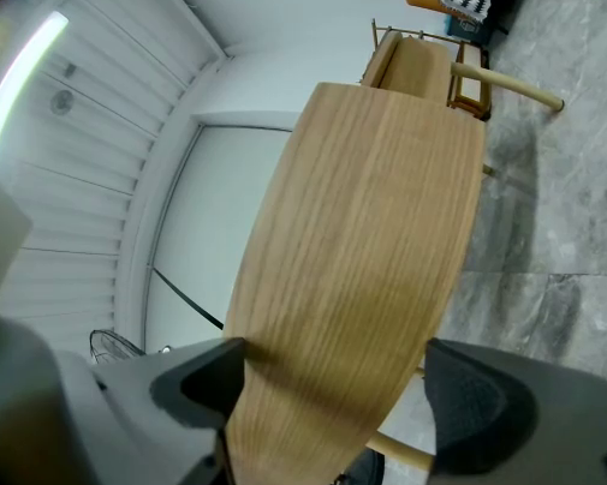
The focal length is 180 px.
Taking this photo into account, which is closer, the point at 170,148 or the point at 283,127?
the point at 283,127

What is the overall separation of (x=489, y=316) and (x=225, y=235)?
171.9cm

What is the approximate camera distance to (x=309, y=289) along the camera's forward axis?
0.079 metres

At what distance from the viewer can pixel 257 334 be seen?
0.086 metres

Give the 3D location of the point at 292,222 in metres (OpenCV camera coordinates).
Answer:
(-0.005, -0.009, 0.086)

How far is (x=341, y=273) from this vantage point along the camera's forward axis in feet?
0.247

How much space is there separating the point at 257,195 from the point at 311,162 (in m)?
1.483

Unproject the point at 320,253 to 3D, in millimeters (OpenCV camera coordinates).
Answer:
(7, 5, 80)

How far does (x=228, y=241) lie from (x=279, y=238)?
1556mm

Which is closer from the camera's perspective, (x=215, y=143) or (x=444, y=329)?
(x=444, y=329)

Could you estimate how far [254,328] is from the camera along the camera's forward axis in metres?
0.087

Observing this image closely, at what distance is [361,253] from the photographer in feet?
0.242

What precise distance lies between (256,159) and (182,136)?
116.3cm

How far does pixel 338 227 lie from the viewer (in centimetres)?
7.9

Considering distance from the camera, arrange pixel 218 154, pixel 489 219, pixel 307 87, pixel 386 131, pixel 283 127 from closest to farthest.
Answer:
1. pixel 386 131
2. pixel 489 219
3. pixel 307 87
4. pixel 283 127
5. pixel 218 154

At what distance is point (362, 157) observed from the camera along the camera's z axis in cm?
7.9

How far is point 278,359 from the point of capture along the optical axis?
0.081 meters

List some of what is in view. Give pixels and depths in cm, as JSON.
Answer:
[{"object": "wooden panel", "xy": [346, 258], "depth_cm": 7.5}]
